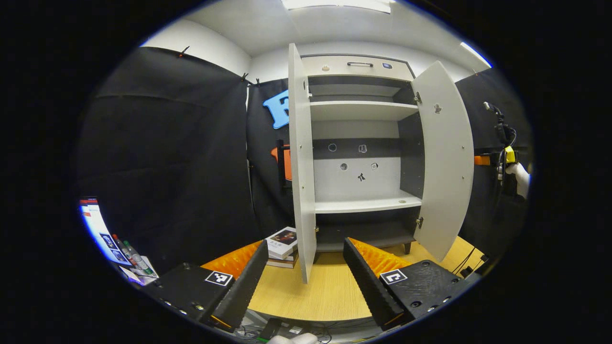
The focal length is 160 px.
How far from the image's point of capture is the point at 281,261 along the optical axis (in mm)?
625

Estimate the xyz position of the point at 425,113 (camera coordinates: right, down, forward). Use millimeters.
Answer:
(461, -264, 408)

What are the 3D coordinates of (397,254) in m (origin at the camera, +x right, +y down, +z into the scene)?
(0.440, 0.446, 0.543)

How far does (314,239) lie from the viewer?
482 mm

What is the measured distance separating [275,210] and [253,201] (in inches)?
7.50

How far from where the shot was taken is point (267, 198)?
1.097m

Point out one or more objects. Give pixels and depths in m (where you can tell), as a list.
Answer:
- cabinet [358, 143]: 0.743 m
- wooden table [310, 296]

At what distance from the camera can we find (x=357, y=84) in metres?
0.555

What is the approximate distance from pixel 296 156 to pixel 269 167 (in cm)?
82.1

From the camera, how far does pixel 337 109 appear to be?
1.892 ft

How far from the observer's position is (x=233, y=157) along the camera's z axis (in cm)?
90.3

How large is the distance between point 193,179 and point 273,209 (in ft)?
2.086

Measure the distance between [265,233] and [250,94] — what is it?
1280 millimetres

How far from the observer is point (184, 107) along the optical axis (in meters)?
0.511

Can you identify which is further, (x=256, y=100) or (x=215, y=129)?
(x=256, y=100)

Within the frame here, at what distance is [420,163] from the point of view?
0.510m

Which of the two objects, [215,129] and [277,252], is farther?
[215,129]

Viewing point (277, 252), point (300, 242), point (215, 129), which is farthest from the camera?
point (215, 129)
